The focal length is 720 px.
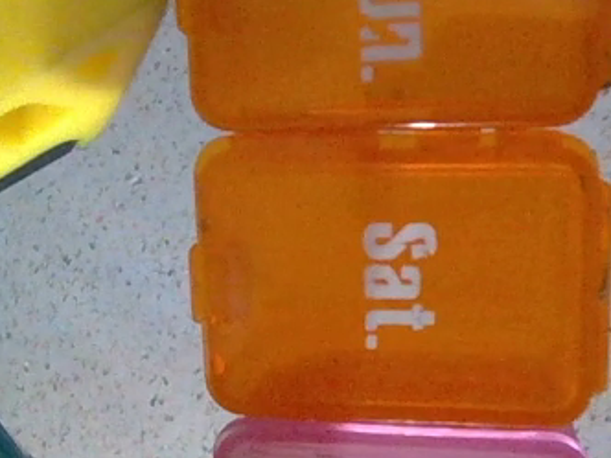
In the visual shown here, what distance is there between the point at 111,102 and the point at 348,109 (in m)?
0.036

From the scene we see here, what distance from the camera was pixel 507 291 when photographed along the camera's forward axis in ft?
0.213

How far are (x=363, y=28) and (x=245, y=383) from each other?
0.037m

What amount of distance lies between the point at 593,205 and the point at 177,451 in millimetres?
263

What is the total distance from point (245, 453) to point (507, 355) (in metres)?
0.029

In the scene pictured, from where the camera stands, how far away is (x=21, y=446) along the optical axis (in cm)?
35.4

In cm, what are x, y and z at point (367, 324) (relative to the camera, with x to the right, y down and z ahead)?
(0.6, 0.9, 6.9)

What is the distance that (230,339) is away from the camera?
74 millimetres

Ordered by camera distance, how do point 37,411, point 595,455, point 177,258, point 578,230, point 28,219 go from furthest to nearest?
point 28,219, point 37,411, point 177,258, point 595,455, point 578,230

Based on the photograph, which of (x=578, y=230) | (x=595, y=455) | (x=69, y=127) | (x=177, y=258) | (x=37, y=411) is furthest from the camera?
(x=37, y=411)

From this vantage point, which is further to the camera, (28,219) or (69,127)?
(28,219)

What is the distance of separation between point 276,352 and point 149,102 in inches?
11.00

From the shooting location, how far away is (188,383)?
0.299 m

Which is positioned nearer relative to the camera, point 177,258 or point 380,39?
point 380,39

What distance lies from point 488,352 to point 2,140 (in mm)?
61

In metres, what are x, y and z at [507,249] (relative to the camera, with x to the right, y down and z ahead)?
(0.019, 0.002, 0.065)

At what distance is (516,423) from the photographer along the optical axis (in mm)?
67

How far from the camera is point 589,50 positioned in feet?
0.198

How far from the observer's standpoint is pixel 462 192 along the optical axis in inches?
2.55

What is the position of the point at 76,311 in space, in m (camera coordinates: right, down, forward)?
(-0.103, 0.038, 0.344)

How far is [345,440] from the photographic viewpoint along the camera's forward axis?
71mm

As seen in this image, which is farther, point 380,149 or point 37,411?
point 37,411

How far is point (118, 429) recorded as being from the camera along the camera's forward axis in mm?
318
